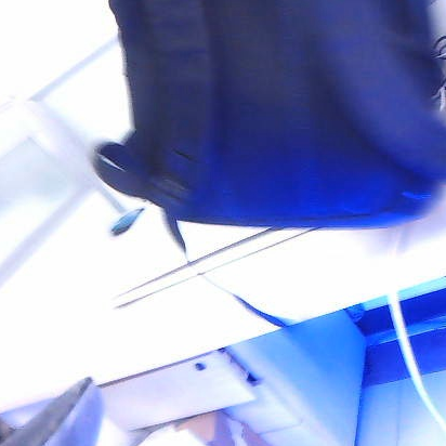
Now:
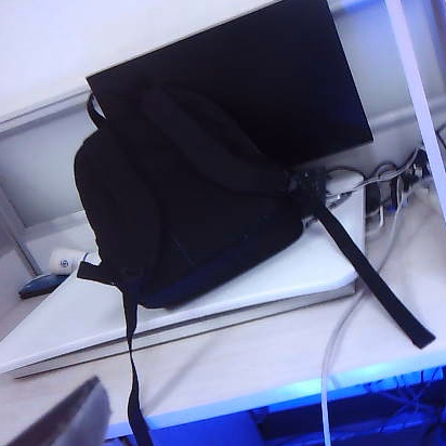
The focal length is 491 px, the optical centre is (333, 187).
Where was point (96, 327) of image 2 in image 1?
[171, 254]
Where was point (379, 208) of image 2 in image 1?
[440, 90]
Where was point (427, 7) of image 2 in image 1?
out of view
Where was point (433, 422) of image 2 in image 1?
out of view
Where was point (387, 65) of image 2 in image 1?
out of view
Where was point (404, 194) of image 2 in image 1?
out of view
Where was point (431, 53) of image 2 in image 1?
out of view
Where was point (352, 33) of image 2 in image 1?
out of view
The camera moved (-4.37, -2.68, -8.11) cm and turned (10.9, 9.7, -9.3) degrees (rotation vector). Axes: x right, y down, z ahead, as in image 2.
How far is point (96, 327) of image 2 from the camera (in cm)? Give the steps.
Match in image 1: (171, 254)
Lens distortion: small
Corrected for the turn = (171, 254) rotated by (-10.9, -9.7, 9.3) degrees = (45, 324)
Disparity in x = 45 - 96 = -51 px
Pixels from centre = 45 - 333 = -288 px
Depth = (focal length * move right - pixels from centre * move ahead) / disparity = (491 * (-4.37) - (-288) * (-8.11)) / (-51) = (-2145.67 - 2335.68) / (-51) = -4481.35 / (-51) = 87.9 cm
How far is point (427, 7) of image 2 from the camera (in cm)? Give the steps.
Match in image 1: out of view, so can't triangulate
Depth by eye: about 106.9 cm
